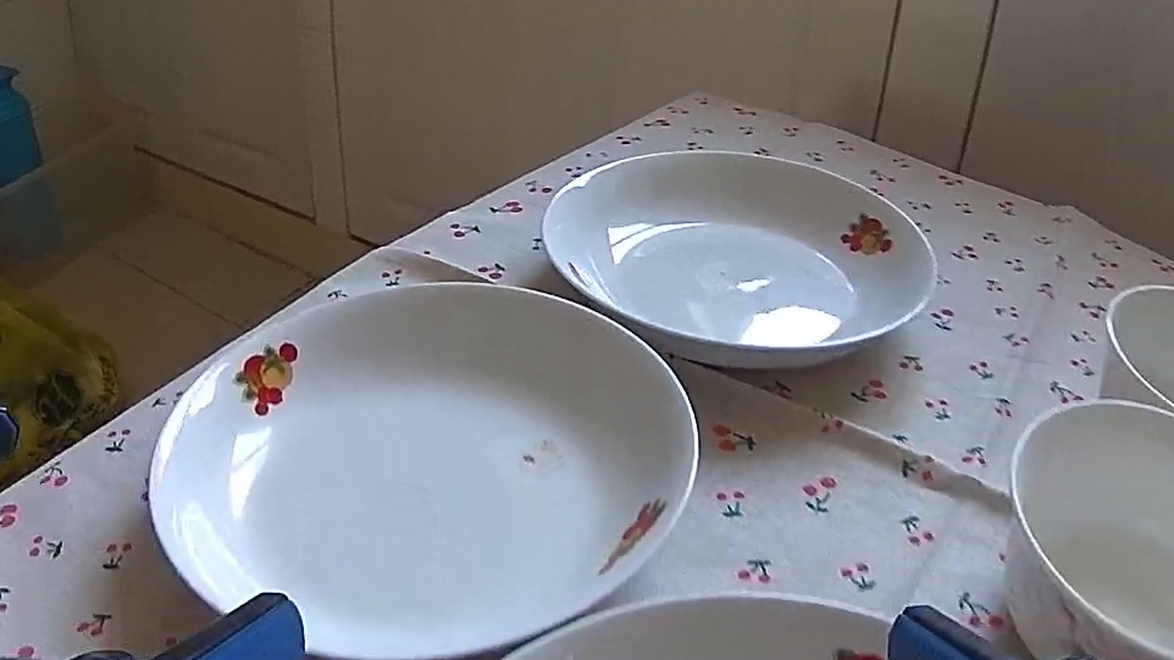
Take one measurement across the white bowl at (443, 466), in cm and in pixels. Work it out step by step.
True span ~ 17.3 cm
Edges: (153, 518), (696, 427)
Span in pixels = sqrt((696 - 153)**2 + (518 - 427)**2) = 551 px
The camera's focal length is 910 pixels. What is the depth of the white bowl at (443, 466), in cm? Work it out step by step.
Depth = focal length * true span / span in pixels = 910 * 17.3 / 551 = 28.6 cm
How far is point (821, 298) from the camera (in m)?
0.411
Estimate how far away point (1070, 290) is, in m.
0.439
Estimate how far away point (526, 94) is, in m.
1.004
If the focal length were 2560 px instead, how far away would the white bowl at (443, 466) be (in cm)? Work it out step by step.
Depth = focal length * true span / span in pixels = 2560 * 17.3 / 551 = 80.4 cm
